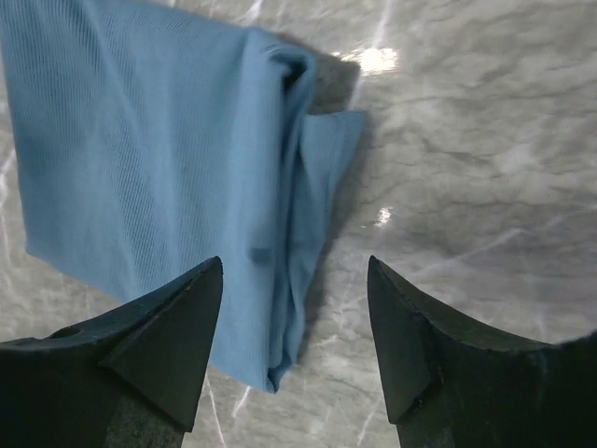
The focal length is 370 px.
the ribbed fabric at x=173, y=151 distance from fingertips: 9 centimetres.
